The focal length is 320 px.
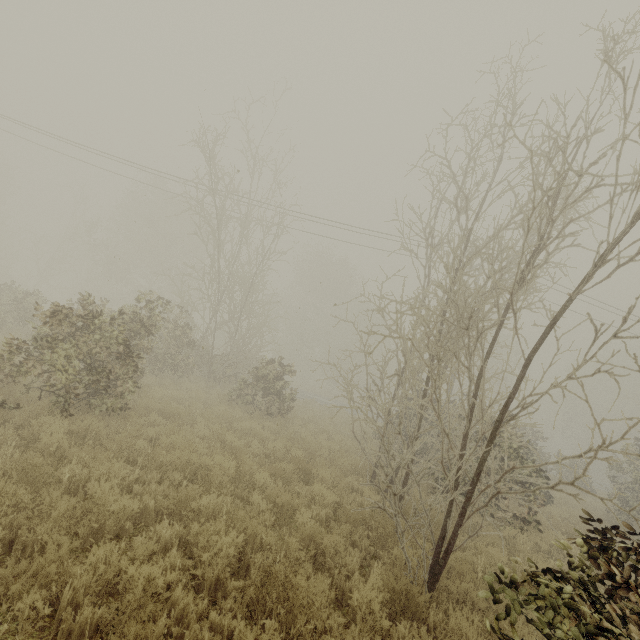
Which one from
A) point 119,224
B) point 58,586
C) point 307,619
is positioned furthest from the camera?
point 119,224

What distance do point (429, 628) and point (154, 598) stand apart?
3.55m

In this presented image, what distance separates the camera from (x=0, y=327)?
14.8 m

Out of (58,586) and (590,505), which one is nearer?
(58,586)

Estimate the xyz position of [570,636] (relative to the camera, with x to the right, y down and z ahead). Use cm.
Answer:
(225, 285, 288)

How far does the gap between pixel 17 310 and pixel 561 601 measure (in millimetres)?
20851

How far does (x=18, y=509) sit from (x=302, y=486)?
5.24 meters

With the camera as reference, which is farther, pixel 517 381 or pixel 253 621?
pixel 517 381

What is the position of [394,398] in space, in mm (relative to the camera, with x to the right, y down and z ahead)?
(2232, 2352, 9586)

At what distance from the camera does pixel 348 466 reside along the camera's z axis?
9.63m

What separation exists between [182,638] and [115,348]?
21.7ft

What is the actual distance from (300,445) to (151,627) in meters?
8.00

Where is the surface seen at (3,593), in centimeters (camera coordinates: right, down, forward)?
(-309, 267, 313)

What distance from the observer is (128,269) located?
34.0 metres

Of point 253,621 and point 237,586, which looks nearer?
point 253,621

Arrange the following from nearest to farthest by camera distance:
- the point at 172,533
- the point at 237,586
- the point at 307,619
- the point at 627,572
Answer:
the point at 627,572 → the point at 307,619 → the point at 237,586 → the point at 172,533

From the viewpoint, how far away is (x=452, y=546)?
4.66 m

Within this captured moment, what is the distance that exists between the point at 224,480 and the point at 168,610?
280 centimetres

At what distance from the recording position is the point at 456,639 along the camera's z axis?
158 inches
